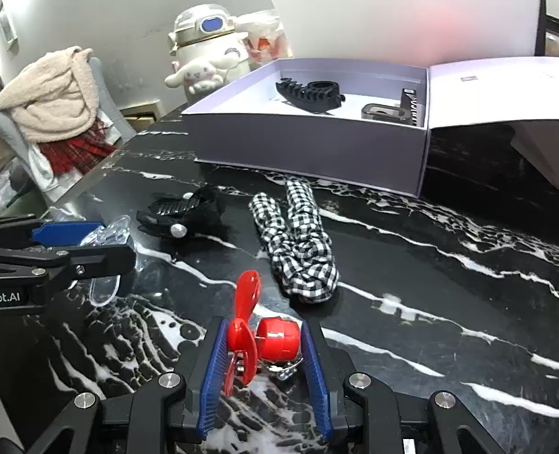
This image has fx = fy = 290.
For this image, determine the depth of the surface at (122, 80). Measure in cm. Leave out the unit. -> 90
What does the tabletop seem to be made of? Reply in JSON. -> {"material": "black marble or marble-look stone with white veins"}
which of the surface at (309, 304) and the glossy red propeller toy at (265, 336) does the camera see from farther away -> surface at (309, 304)
How much more depth does the surface at (56, 154) have than the surface at (477, 189), in cm? Leave out the unit. -> 47
which one is more distant the surface at (61, 451) or the surface at (373, 261) -> surface at (373, 261)
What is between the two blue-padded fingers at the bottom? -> It is a glossy red hair clip.
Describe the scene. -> A robot gripper with blue-padded fingers is positioned around a glossy red clip on a shiny black table with white veining. Nearby are a black-and-white checked hair accessory, a black clip and an open purple-grey box holding more dark clips. Behind them are a white astronaut-like figure and a chair piled with fabric, and another gripper reaches in from the left.
